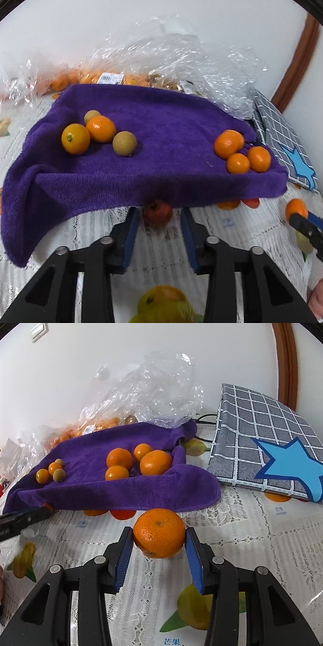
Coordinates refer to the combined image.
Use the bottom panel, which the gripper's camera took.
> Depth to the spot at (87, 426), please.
Its depth is about 42.3 centimeters.
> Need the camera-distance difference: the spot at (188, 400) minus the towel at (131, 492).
11.1 centimeters.
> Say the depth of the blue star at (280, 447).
Depth: 19.5 centimeters.
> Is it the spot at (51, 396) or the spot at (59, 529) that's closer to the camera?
The spot at (59, 529) is nearer the lens.
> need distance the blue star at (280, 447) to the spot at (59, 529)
It comes to 36.5 centimeters.
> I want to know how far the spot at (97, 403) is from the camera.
Its depth is about 42.0 centimeters.
